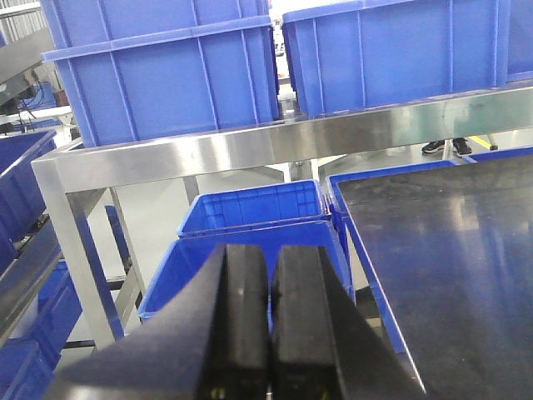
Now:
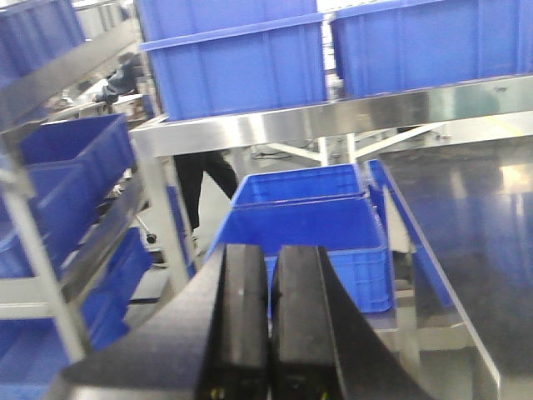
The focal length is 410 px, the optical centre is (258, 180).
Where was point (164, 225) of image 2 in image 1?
[83, 275]
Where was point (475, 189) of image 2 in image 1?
[460, 239]
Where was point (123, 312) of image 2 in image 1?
[54, 362]
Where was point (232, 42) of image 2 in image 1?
[159, 50]
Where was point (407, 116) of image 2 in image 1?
[370, 139]
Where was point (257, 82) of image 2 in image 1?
[192, 99]
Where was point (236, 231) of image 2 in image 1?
[183, 263]
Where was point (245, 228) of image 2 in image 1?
[193, 260]
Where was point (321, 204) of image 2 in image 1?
[278, 229]
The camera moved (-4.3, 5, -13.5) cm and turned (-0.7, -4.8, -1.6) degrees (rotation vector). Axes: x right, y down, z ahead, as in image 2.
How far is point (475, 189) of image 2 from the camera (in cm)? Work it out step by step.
In image 1: (460, 239)
Lens distortion: small
With the camera's turn undone = (460, 239) rotated by (0.7, 4.8, 1.6) degrees = (502, 243)
Shift in y = 243 − 189 = 54 px
Pixels from centre = 243 − 180 = 63 px
Depth = (focal length × move down − pixels from centre × move ahead) ÷ shift = (410 × 5 − 63 × (-13.5)) ÷ 54 = (2050 − (-850.5)) ÷ 54 = 2900.5 ÷ 54 = 53.7 cm
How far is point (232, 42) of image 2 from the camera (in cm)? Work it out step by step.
In image 1: (159, 50)
Lens distortion: small
With the camera's turn undone = (159, 50) rotated by (0.7, 4.8, 1.6) degrees = (198, 44)
Shift in x = 198 − 232 = -34 px
Pixels from centre = 198 − 258 = -60 px
Depth = (focal length × move right − pixels from centre × move ahead) ÷ shift = (410 × (-4.3) − (-60) × (-13.5)) ÷ (-34) = (-1763 − 810) ÷ (-34) = -2573 ÷ (-34) = 75.7 cm
